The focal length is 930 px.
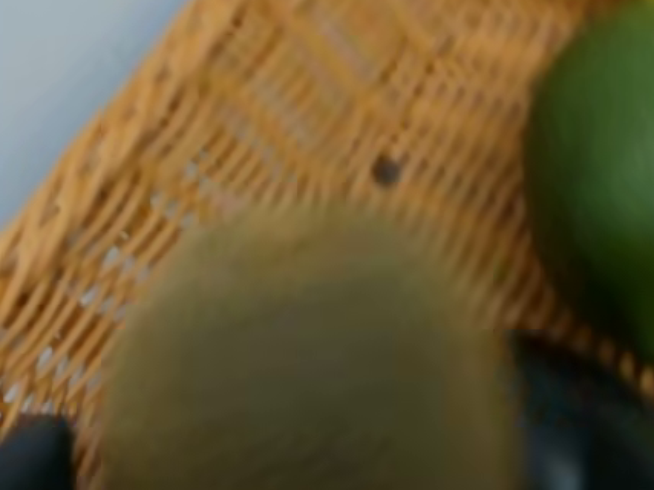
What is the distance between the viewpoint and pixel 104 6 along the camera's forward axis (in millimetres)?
232

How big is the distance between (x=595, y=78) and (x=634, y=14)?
0.02 meters

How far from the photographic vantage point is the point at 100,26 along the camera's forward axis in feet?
0.77

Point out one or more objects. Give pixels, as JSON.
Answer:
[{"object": "fuzzy brown kiwi", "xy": [305, 392]}]

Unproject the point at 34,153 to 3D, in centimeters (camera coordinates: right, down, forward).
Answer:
(-7.8, -2.4, 24.6)

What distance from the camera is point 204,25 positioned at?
19.9 centimetres

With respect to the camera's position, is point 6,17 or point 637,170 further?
point 6,17

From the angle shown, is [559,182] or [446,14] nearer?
[559,182]

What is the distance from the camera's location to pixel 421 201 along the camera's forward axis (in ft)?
0.75

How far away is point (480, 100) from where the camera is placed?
0.23 meters

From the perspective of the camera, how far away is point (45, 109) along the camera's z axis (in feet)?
0.78

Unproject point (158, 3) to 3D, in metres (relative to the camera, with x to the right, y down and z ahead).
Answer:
(-0.044, -0.064, 0.242)

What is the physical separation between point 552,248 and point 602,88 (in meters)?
0.03

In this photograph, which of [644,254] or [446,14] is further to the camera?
[446,14]

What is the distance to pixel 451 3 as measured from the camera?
24.2 cm

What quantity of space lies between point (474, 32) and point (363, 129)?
38 millimetres

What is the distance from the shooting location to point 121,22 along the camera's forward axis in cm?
23.8
